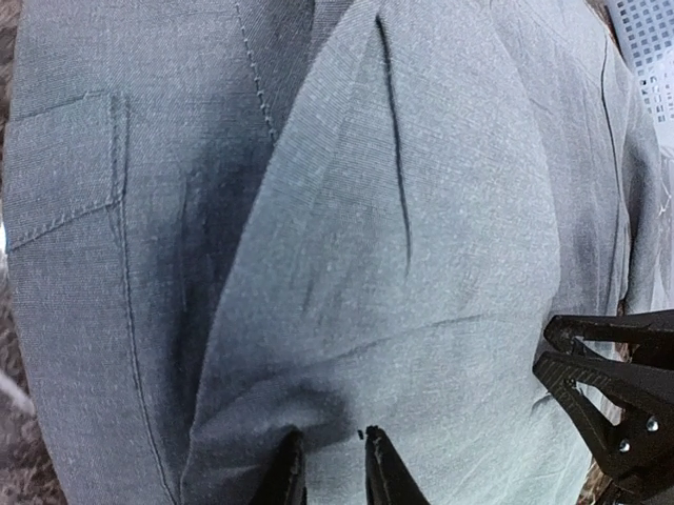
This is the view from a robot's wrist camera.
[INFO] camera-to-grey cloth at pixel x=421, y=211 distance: 108 millimetres
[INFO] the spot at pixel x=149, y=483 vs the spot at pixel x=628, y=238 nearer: the spot at pixel x=149, y=483
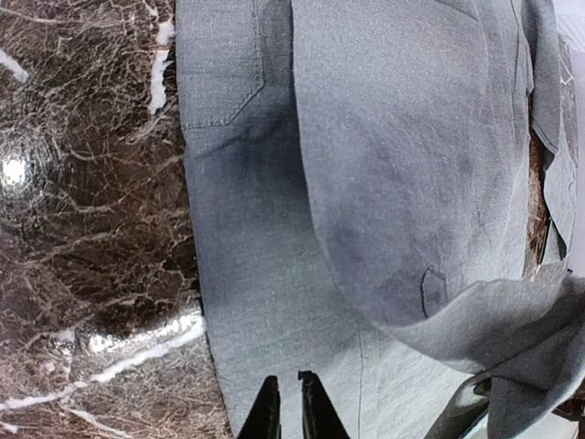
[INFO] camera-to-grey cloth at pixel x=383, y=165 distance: 148 millimetres
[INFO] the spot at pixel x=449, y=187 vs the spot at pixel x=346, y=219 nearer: the spot at pixel x=346, y=219
